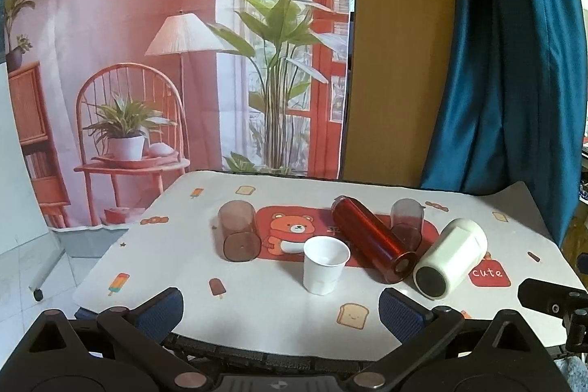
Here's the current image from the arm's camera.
[request] In the camera's view, which way would the red cylinder at (367, 233) need to slide to line up with the white tumbler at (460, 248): right or left?
[reply] right
[request] If the aim is to nudge the printed bear so it ends up further from the white tumbler, should the gripper contact the printed bear on its right or left side from the camera's perspective?
[reply] right
